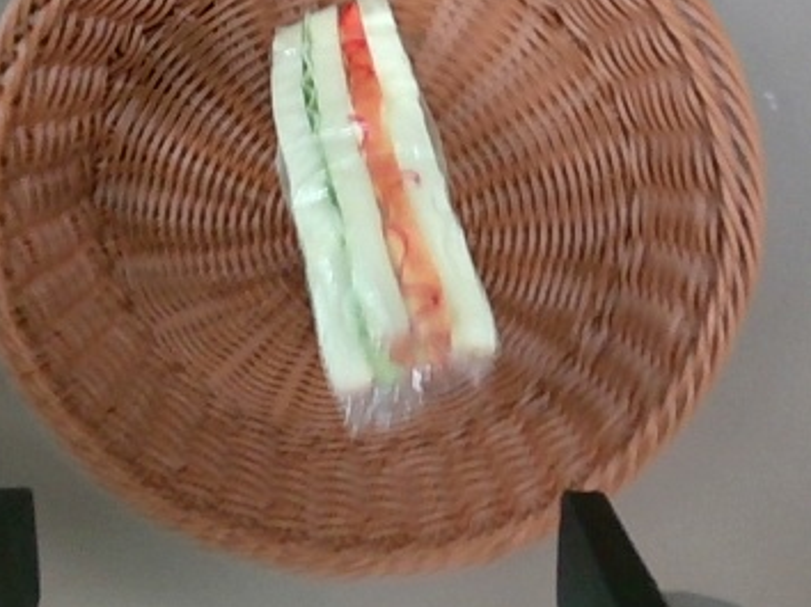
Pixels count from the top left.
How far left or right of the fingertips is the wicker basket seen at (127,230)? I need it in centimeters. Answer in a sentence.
The arm's lateral step to align the jaws with the wicker basket seen at (127,230) is 8.9 centimeters left.

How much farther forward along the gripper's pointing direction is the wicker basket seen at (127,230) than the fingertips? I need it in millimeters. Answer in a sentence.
The approach depth from the fingertips to the wicker basket seen at (127,230) is about 218 millimeters.

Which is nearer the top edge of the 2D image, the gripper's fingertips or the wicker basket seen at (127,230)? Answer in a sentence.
The wicker basket seen at (127,230) is nearer the top of the 2D image than the gripper's fingertips.

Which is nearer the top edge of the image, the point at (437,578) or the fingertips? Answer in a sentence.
The fingertips are closer to the top edge than the point at (437,578).

